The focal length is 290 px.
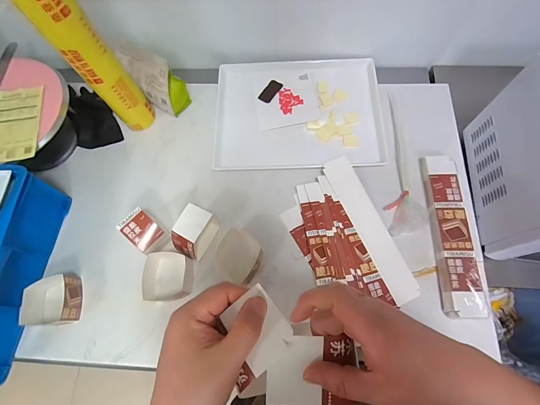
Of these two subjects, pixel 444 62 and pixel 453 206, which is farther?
pixel 444 62

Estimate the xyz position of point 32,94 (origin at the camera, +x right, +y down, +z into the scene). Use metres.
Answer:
(-0.536, -0.243, 0.669)

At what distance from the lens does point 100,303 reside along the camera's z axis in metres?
0.651

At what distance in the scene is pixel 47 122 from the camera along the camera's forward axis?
0.652 m

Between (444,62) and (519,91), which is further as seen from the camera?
(444,62)

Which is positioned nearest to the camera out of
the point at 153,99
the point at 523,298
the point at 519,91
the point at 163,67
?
the point at 519,91

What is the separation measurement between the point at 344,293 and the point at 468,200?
0.585m

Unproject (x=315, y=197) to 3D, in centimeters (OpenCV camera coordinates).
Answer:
(10.4, -1.1, 66.9)

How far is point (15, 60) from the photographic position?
2.376ft

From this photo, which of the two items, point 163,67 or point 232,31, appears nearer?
point 163,67

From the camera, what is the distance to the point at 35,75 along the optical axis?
0.689 metres

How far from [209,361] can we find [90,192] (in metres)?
0.669

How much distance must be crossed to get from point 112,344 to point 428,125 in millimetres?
892

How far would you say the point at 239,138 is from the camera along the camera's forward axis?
764mm

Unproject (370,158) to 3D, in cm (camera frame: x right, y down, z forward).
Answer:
(24.4, -10.7, 70.7)

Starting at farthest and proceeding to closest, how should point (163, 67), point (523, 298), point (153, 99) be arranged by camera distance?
point (523, 298) → point (153, 99) → point (163, 67)

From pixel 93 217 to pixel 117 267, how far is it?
13.6 centimetres

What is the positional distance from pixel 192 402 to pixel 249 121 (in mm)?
667

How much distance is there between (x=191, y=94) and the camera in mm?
820

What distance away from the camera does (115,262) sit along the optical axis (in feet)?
2.222

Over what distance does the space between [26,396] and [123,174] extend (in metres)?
1.638

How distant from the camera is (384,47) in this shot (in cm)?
81.1

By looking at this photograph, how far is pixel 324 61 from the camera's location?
0.817 meters
